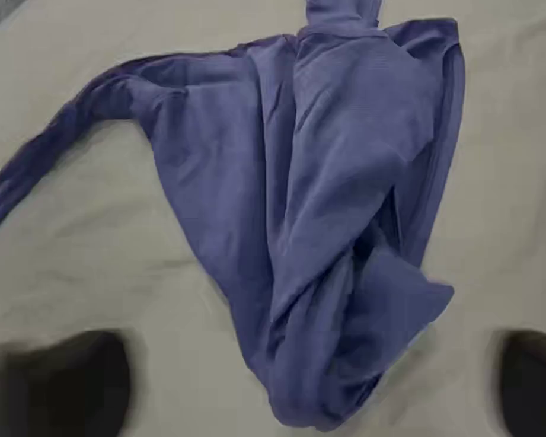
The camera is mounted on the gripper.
pixel <140, 197>/pixel <59, 39> closer to camera ... pixel <140, 197>
distance from camera to pixel <366, 363> (cm) ... 15.3
pixel <509, 279> depth (from camera) (cm) ... 17.5
distance from pixel <366, 363> to pixel <509, 279> (cm) ... 10.8
pixel <542, 5> distance to camera (cm) ... 32.4
pixel <226, 83> observed depth (cm) ... 30.7
